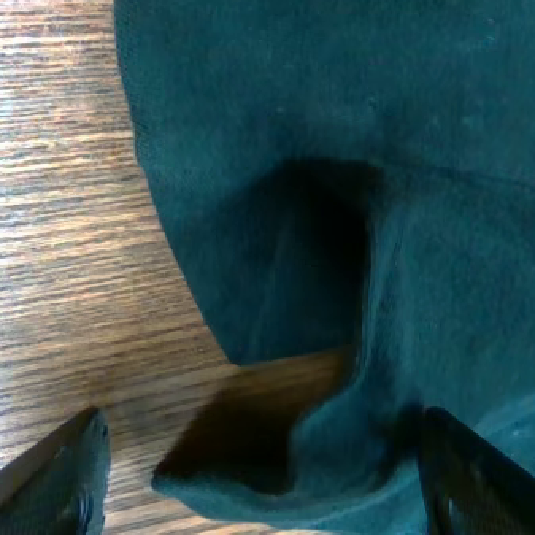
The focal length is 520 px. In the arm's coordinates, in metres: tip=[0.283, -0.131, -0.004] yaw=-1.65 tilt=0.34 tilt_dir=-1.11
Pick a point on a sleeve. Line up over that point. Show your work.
Sleeve: pixel (307, 446)
Going straight down, the gripper lands at: (246, 400)
Gap right in the picture ≈ 0.013 m
Gap up in the picture ≈ -0.012 m
Picture right, in the arm's axes = (cos(yaw), sin(yaw)) = (cos(-1.65), sin(-1.65)) = (-0.079, -0.997)
Picture up, in the arm's axes = (-sin(yaw), cos(yaw)) = (0.997, -0.079)
Move = gap right × picture right + gap up × picture up = 0.013 × (-0.079, -0.997) + (-0.012) × (0.997, -0.079) = (-0.013, -0.012) m
New position = tip + move = (0.283, -0.131) + (-0.013, -0.012) = (0.270, -0.143) m
Distance to move = √((-0.013)² + (-0.012)²) = 0.018 m
Already lined up (within 0.02 m)? 0.018 < 0.02, so yes
